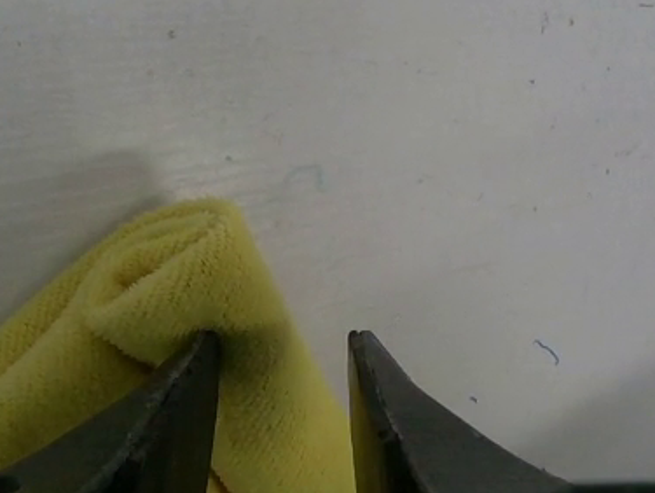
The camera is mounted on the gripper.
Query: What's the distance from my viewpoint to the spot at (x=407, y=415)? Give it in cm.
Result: 9.6 cm.
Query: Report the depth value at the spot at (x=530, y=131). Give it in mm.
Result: 243 mm.
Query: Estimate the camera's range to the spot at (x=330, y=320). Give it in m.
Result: 0.212 m.
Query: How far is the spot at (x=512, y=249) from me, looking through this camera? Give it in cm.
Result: 25.5 cm.
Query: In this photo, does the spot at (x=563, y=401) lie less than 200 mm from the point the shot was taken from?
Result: Nope.
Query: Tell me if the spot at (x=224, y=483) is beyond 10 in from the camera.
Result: Nope.
